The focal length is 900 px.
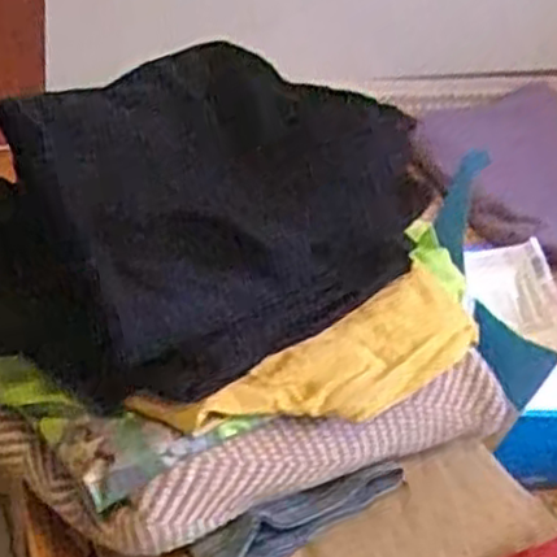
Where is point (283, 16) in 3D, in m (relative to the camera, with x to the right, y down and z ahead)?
(0.005, -0.353, 1.257)

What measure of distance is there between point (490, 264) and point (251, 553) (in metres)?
0.361

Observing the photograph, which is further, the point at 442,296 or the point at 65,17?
the point at 65,17

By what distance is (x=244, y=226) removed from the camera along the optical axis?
519mm

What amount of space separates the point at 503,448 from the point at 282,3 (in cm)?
71.6

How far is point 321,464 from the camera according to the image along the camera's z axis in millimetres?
585

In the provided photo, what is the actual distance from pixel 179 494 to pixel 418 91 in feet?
2.263

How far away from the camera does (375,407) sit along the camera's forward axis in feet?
1.868

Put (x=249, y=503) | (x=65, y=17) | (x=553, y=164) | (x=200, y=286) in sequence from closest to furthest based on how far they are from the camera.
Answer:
(x=200, y=286) < (x=249, y=503) < (x=553, y=164) < (x=65, y=17)

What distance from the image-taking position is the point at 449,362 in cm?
60.6

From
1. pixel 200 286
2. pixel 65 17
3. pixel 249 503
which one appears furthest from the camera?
pixel 65 17

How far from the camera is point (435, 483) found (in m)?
0.643

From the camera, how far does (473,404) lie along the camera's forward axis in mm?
639

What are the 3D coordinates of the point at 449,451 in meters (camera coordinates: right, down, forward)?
(0.121, 0.124, 0.654)

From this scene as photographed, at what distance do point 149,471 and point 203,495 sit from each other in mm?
40

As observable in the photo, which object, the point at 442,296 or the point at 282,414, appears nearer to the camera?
the point at 282,414

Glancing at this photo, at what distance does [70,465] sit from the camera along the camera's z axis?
1.720 feet

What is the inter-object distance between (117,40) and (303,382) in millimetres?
880

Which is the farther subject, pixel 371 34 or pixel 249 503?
pixel 371 34

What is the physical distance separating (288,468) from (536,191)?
1.911 feet

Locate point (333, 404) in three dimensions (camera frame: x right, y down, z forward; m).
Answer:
(0.033, 0.077, 0.556)

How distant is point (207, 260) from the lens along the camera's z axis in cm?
50.7

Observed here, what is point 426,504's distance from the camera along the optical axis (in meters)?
0.635
